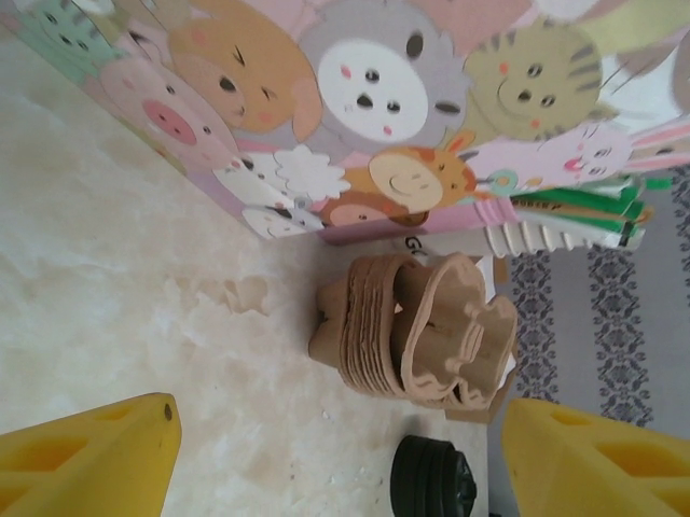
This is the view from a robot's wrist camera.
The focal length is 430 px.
Robot, how far are your fingertips from the cartoon-printed bag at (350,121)?
[A] 12.4 cm [B] 6.3 cm
A
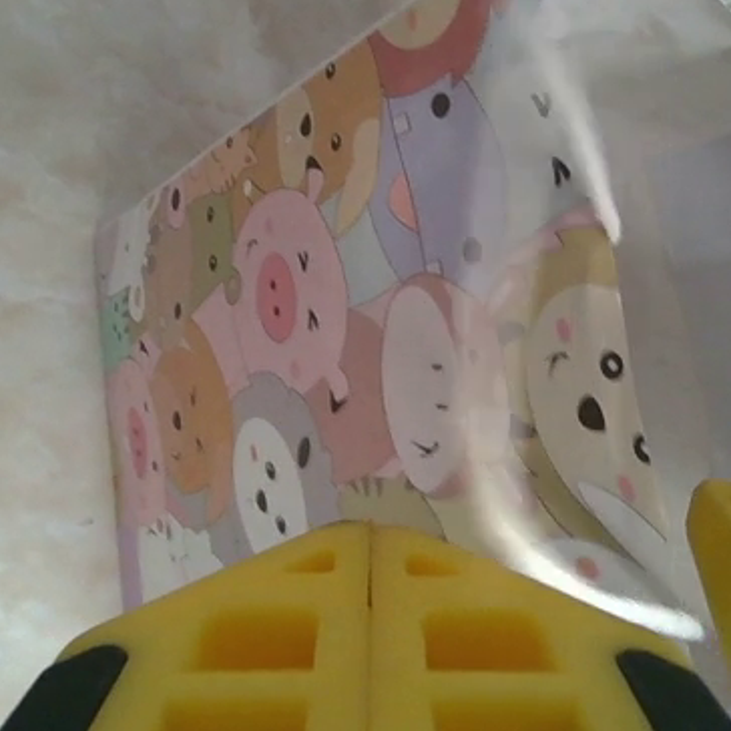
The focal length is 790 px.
Robot, how far are your fingertips from the cartoon-printed bag at (491,290)?
[A] 8.6 cm [B] 18.1 cm
A
